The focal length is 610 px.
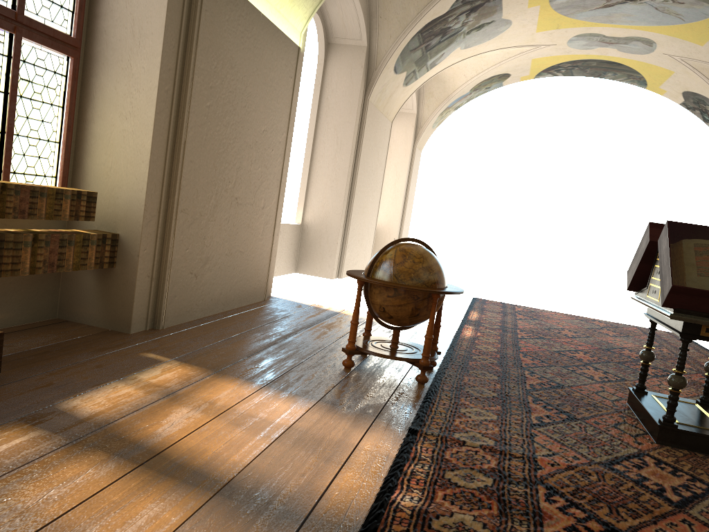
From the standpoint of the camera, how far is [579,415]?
19.3 ft

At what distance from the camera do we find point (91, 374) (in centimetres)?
501

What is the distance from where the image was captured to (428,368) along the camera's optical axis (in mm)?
6198

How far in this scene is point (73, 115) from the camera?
629 centimetres

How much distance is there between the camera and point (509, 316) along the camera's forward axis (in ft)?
40.3

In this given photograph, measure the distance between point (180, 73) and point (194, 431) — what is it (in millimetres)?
4075

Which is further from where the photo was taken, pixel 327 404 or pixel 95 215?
pixel 95 215

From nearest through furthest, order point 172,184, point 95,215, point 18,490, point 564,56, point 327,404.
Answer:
point 18,490 → point 327,404 → point 95,215 → point 172,184 → point 564,56

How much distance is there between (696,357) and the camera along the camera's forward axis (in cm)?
1064

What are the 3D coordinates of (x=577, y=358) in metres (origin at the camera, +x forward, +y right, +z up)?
(8.82, 3.21, -1.15)

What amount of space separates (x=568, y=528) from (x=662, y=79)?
19830 mm

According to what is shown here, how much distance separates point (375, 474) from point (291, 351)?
9.91 ft

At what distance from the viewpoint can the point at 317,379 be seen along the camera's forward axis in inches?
232

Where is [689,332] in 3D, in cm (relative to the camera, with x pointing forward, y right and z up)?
(524, 286, -46)

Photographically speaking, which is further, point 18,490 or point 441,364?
point 441,364

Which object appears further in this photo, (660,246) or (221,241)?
(221,241)

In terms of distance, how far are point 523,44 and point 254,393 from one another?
15.9 metres

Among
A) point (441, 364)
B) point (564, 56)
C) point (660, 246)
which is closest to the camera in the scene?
point (660, 246)

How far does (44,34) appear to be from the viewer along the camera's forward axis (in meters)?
5.78

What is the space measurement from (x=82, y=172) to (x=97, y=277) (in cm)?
112

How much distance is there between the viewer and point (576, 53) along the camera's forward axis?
19.1 metres

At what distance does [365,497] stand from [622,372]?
19.4 feet

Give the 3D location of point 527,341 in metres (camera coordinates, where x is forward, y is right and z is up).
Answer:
(9.67, 2.73, -0.99)
